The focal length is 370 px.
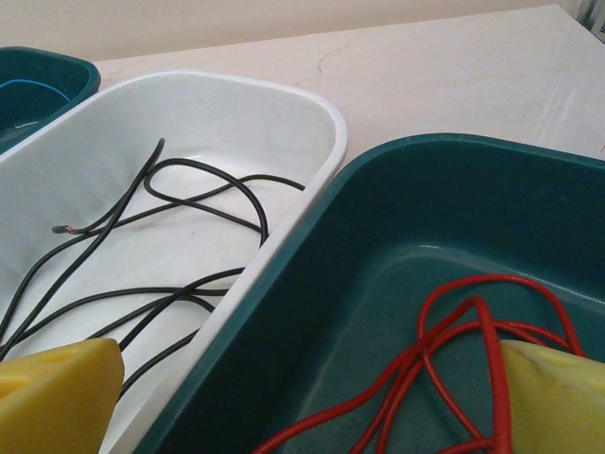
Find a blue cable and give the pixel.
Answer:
[29,81]

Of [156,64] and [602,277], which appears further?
[156,64]

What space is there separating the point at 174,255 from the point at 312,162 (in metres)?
0.10

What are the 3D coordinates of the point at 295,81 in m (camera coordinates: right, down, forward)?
(-0.005, -0.129, 0.329)

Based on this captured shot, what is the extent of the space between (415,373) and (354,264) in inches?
2.16

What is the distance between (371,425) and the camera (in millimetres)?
142

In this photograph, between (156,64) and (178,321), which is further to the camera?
(156,64)

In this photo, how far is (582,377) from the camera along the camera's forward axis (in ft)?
0.23

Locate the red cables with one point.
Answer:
(421, 350)

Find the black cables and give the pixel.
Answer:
[180,298]

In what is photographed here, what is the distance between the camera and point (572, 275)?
16.7cm

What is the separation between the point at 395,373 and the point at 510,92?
0.795 feet

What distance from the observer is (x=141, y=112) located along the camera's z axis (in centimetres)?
23.7

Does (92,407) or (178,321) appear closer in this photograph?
(92,407)

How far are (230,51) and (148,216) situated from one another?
9.13 inches

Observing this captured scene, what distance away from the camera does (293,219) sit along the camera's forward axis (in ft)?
0.45

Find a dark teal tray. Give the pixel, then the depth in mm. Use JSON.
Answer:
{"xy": [425, 189], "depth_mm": 173}

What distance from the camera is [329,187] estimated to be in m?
0.14

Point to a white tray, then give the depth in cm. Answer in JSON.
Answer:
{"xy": [274, 118], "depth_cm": 21.4}

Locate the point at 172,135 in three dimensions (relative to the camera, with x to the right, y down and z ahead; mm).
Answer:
(-88, -62, 253)

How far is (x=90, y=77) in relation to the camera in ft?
0.78

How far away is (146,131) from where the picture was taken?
0.805ft
